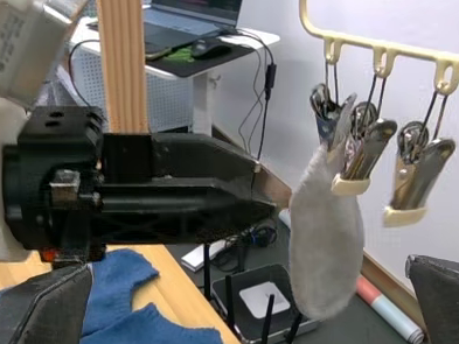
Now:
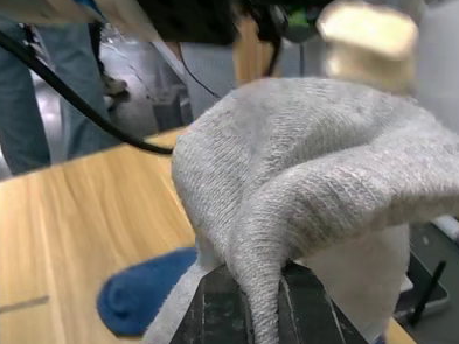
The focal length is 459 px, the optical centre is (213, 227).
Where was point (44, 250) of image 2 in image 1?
out of view
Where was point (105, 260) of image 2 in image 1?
out of view
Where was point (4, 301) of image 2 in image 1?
out of view
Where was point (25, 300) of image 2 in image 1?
out of view
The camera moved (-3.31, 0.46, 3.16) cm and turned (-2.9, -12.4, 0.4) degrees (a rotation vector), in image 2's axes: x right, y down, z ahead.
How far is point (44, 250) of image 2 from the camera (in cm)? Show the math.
Same point in image 1: out of view, so can't triangulate
Estimated depth ≈ 43.6 cm
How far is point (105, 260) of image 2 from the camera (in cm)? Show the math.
Same point in image 1: out of view, so can't triangulate
Estimated depth ≈ 41.8 cm
